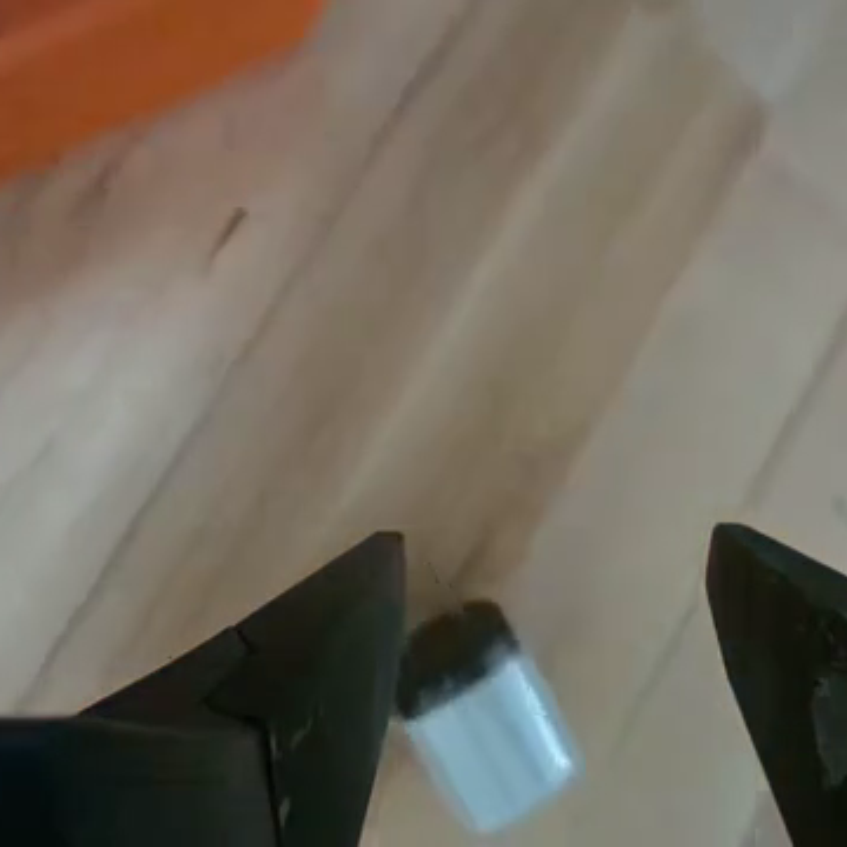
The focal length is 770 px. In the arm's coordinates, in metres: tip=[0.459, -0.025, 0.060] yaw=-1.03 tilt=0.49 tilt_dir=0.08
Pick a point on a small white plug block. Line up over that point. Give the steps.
Small white plug block: at (481, 709)
Going straight down, the gripper lands at: (474, 540)
Gap right in the image ≈ -0.005 m
Gap up in the image ≈ -0.031 m
Image right, in the arm's axes = (cos(yaw), sin(yaw)) = (cos(-1.03), sin(-1.03)) = (0.515, -0.857)
Image up, in the arm's axes = (-sin(yaw), cos(yaw)) = (0.857, 0.515)
Move = gap right × image right + gap up × image up = -0.005 × (0.515, -0.857) + (-0.031) × (0.857, 0.515) = (-0.029, -0.012) m
New position = tip + move = (0.459, -0.025) + (-0.029, -0.012) = (0.430, -0.037) m
Length of the move = √((-0.029)² + (-0.012)²) = 0.031 m
Already lined up (within 0.02 m)? 0.031 ≥ 0.02, so no
